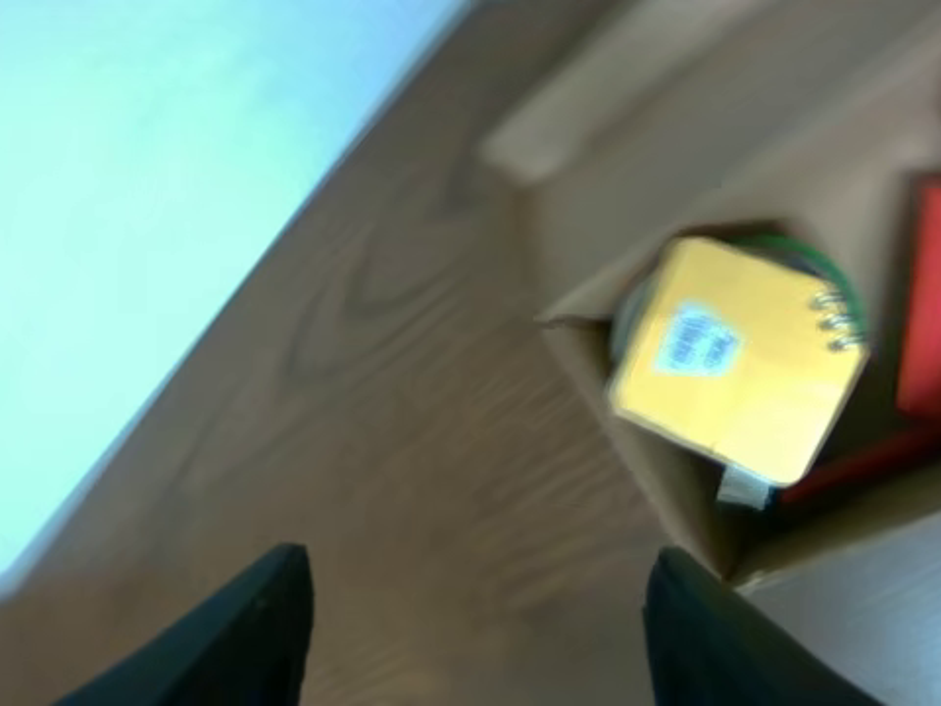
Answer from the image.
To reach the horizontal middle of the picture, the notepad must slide left.
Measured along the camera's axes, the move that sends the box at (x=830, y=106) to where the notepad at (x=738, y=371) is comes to 28 mm left, 100 mm down and 16 mm forward.
